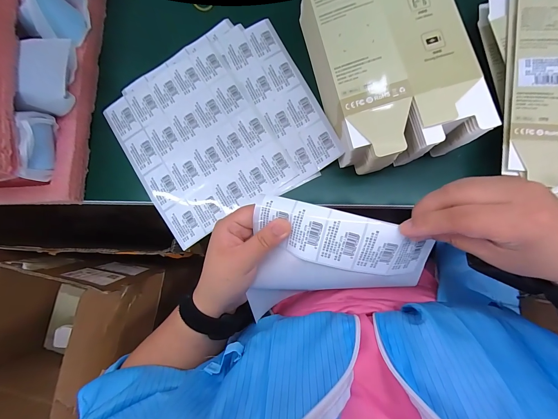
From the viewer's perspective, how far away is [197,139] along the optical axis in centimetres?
33.6

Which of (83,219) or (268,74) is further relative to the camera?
(83,219)

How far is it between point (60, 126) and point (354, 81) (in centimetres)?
33.3

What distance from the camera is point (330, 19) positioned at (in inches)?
9.99

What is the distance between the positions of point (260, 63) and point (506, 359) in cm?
37.9

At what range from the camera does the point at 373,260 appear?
228 millimetres

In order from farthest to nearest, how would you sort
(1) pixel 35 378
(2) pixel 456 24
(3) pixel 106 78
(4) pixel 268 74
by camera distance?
(1) pixel 35 378, (3) pixel 106 78, (4) pixel 268 74, (2) pixel 456 24

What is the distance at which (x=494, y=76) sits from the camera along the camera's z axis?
293 mm

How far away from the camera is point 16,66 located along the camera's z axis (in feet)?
0.917

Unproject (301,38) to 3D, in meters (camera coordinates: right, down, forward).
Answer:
(0.029, -0.213, 0.339)

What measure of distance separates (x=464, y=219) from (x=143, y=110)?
1.196 feet

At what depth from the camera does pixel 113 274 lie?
2.096 feet

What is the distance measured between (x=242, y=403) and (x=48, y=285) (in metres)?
1.089

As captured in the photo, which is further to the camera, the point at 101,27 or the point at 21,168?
the point at 101,27

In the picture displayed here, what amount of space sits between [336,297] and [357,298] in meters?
0.024

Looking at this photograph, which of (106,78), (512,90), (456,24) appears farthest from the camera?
(106,78)

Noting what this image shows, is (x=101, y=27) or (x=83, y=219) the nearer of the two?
(x=101, y=27)

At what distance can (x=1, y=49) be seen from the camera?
26.6 centimetres

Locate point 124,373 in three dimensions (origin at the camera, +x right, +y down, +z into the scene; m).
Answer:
(-0.150, 0.159, 0.261)

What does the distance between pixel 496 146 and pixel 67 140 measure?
46.8 centimetres

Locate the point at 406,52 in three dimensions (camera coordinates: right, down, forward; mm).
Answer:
(113, -138, 236)

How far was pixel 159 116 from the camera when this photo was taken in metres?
0.344

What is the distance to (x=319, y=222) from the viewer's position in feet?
0.759
